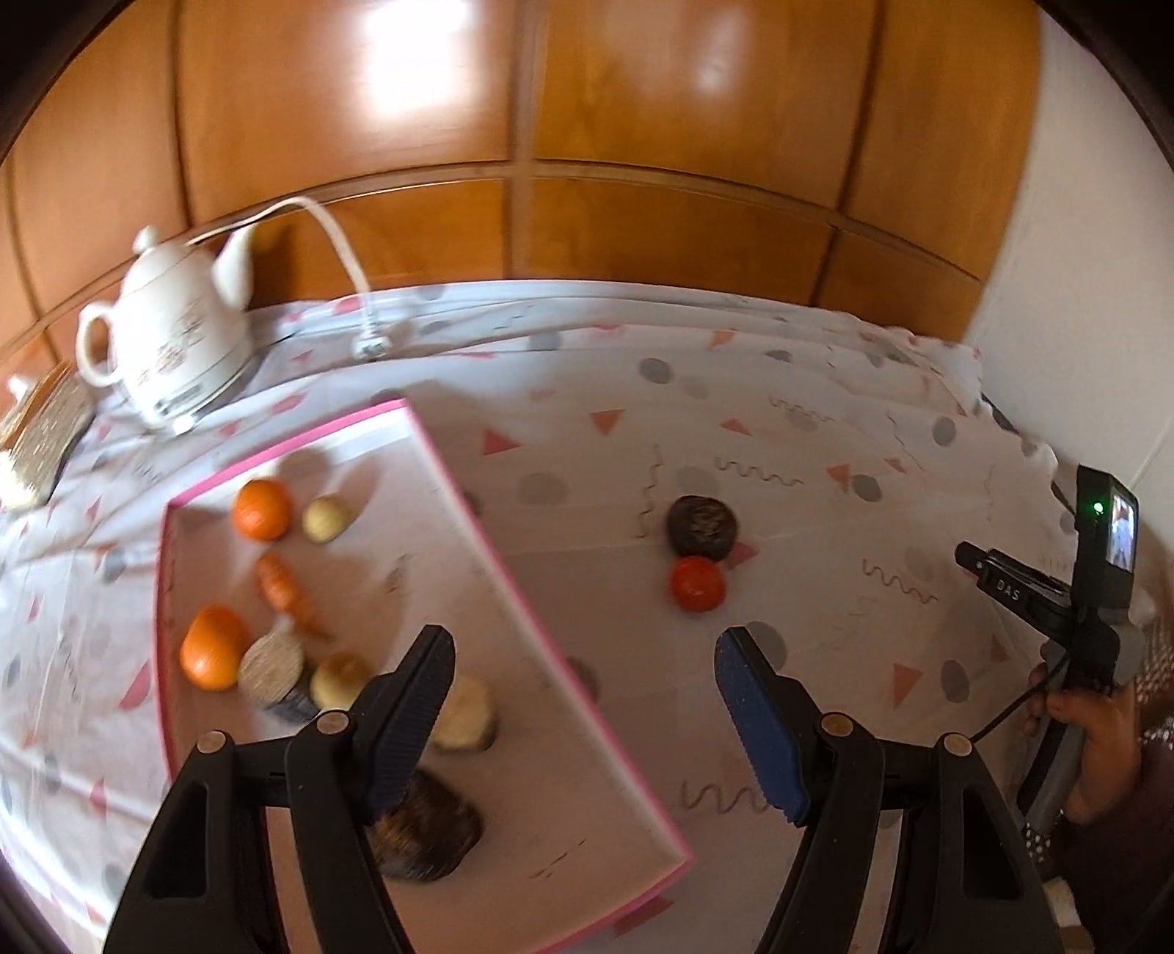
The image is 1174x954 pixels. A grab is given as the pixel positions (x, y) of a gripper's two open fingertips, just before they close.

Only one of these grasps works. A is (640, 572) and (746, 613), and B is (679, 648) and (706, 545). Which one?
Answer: A

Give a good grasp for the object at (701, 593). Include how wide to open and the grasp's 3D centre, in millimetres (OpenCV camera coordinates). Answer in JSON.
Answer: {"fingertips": [[633, 569], [754, 613]], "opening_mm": 69, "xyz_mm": [58, 42, 228]}

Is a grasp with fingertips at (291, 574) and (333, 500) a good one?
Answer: No

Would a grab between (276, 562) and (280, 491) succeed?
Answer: Yes

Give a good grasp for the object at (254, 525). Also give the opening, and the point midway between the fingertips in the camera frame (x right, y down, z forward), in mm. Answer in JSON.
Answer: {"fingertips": [[224, 558], [322, 497]], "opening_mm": 74, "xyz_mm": [-183, 10, 220]}

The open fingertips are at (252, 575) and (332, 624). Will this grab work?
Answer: No

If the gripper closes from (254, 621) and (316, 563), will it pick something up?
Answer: Yes

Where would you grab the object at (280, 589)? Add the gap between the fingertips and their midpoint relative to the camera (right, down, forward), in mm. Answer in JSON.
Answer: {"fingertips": [[260, 624], [320, 580]], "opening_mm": 42, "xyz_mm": [-153, 48, 196]}

